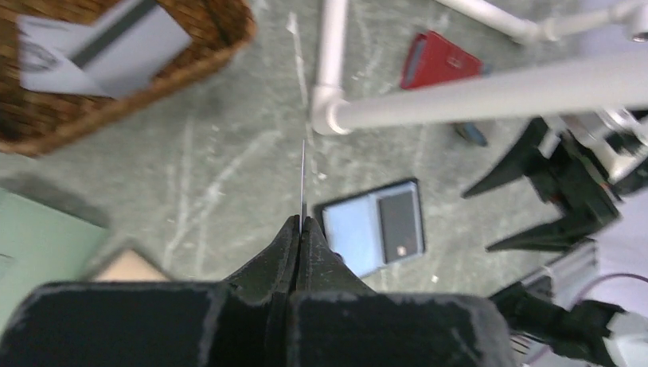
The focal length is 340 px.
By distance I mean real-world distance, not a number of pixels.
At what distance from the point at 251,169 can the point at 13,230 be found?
0.19 metres

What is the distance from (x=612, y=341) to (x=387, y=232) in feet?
1.12

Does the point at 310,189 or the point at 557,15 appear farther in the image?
the point at 557,15

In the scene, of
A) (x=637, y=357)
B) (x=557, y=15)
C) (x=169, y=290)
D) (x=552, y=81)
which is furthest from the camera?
(x=557, y=15)

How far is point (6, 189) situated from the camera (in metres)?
0.25

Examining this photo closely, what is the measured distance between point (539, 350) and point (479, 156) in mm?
430

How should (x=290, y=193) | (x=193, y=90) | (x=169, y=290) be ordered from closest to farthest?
(x=169, y=290) → (x=193, y=90) → (x=290, y=193)

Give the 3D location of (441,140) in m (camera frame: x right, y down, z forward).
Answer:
(0.164, -0.060, 0.484)

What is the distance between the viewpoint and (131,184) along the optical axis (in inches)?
11.62

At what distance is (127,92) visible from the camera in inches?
11.15

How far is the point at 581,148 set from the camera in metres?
0.31

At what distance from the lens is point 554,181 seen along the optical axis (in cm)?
35.0

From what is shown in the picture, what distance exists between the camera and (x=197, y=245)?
327mm

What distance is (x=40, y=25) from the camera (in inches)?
9.93

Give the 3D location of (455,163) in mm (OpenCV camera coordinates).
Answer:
(191, -29, 502)

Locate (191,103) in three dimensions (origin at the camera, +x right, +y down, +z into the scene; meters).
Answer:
(-0.123, -0.074, 0.314)

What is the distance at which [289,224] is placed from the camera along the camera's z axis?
12.9cm

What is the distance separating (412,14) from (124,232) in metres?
0.41

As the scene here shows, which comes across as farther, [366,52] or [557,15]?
[557,15]

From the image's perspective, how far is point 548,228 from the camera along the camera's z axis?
0.33 m

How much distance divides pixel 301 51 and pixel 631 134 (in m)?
0.30

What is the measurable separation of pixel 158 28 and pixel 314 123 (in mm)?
166

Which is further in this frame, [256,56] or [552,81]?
[256,56]
